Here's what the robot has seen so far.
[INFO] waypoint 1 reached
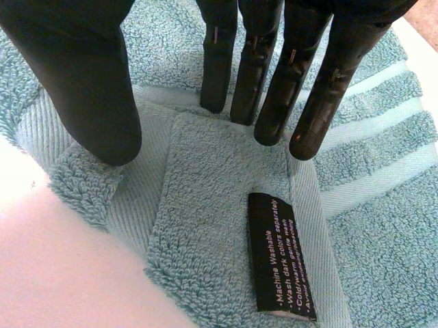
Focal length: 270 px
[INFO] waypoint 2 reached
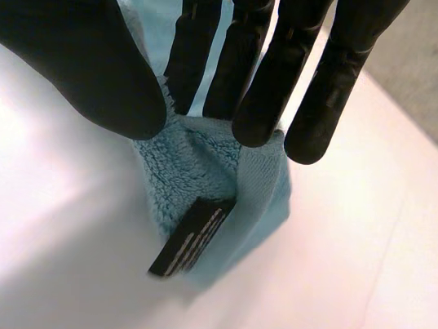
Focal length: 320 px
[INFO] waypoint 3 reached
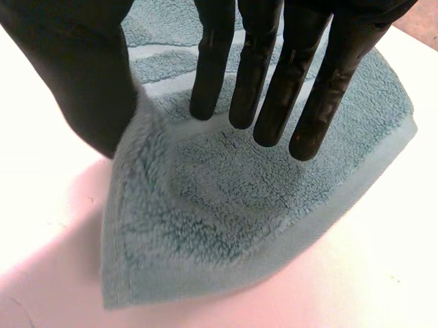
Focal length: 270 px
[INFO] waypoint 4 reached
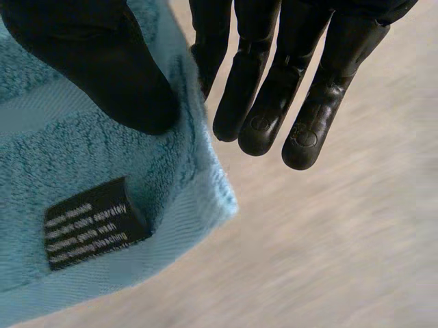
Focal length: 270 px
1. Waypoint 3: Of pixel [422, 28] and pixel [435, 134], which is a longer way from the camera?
pixel [422, 28]
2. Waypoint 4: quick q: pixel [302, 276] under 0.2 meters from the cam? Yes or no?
no
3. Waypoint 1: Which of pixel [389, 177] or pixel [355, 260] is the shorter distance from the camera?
pixel [355, 260]
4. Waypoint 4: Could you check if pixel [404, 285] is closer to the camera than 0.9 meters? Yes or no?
yes
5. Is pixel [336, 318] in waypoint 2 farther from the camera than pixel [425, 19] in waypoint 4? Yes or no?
no
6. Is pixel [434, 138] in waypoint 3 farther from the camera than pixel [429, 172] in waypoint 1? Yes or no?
yes
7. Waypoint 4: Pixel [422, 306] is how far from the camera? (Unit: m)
roughly 0.472 meters
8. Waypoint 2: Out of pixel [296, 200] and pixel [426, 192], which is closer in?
pixel [296, 200]
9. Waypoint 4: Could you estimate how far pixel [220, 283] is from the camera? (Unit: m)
roughly 0.495 meters
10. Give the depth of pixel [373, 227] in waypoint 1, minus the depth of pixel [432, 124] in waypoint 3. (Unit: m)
-0.125 meters
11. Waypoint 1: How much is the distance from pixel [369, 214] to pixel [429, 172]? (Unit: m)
roughly 0.070 meters
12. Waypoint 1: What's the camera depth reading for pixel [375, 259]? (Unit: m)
roughly 0.156 meters
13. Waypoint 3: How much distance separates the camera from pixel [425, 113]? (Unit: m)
roughly 0.308 meters
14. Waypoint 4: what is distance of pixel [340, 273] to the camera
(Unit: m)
roughly 0.481 meters
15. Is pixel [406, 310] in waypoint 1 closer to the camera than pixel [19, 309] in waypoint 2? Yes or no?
yes
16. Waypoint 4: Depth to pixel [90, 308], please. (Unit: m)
roughly 0.508 meters
